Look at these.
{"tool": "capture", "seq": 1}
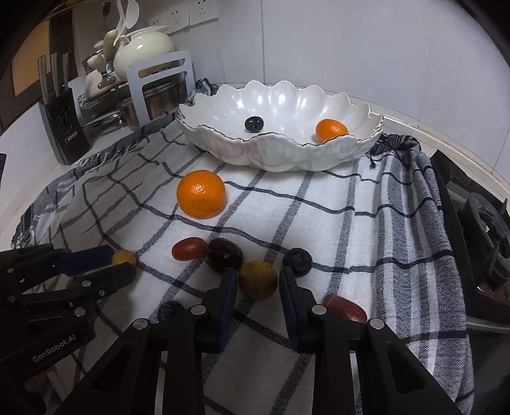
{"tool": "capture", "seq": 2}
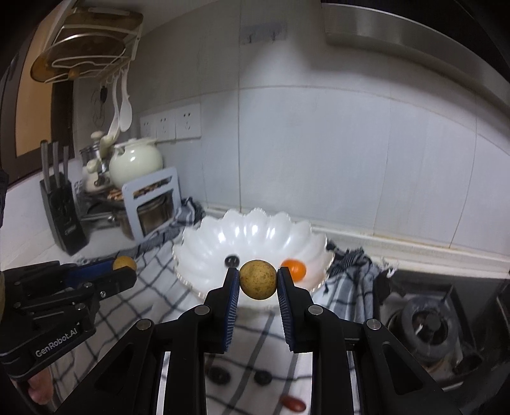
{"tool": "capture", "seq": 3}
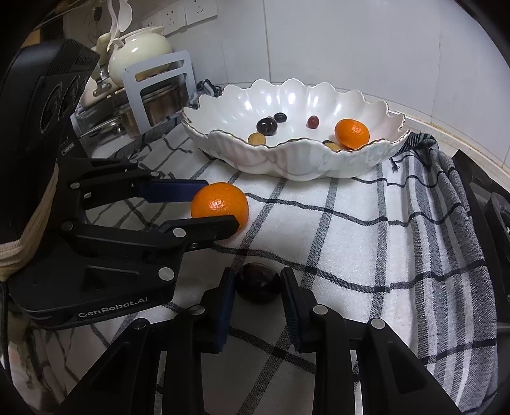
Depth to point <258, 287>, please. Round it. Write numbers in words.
eleven centimetres
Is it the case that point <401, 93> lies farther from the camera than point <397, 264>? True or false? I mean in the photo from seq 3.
true
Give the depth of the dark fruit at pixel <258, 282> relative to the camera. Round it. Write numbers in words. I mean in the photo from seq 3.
eleven centimetres
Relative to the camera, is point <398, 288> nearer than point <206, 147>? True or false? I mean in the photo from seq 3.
true
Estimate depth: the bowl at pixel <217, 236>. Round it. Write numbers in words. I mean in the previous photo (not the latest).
forty-two centimetres
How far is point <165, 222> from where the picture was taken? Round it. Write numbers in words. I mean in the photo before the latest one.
fifty centimetres
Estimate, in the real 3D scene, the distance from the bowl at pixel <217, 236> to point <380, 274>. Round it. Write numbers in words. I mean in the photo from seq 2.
thirty-three centimetres
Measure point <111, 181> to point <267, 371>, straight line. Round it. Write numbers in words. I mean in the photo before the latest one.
sixty-one centimetres
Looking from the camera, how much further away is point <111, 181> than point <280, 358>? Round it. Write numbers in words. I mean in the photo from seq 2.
twenty-five centimetres
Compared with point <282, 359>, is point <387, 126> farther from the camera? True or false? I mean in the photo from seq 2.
true
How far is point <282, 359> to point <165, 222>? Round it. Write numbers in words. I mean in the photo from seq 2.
forty-five centimetres
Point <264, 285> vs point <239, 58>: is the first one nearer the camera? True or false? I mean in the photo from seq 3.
true
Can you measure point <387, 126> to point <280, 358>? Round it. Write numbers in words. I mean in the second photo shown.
forty-five centimetres
